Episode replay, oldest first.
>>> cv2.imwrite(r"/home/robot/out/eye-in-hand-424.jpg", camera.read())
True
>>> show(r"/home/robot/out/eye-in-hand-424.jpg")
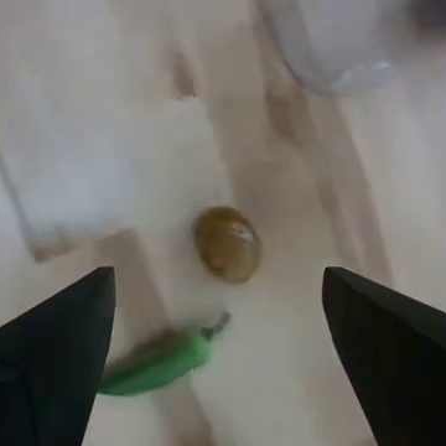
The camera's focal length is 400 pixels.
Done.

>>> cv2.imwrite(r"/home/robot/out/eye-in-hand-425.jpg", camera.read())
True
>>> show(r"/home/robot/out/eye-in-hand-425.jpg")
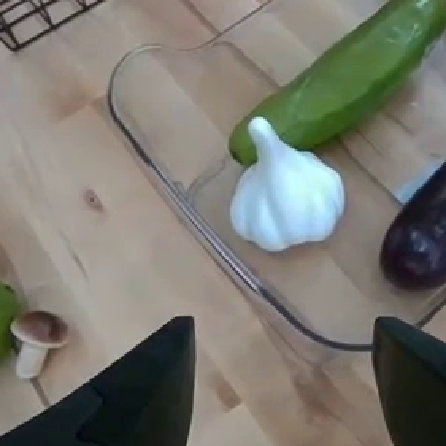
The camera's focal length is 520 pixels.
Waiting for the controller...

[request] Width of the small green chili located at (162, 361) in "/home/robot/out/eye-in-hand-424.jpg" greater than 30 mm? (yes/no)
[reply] No
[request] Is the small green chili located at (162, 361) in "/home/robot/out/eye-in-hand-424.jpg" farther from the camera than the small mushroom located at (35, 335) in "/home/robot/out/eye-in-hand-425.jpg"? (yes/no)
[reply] No
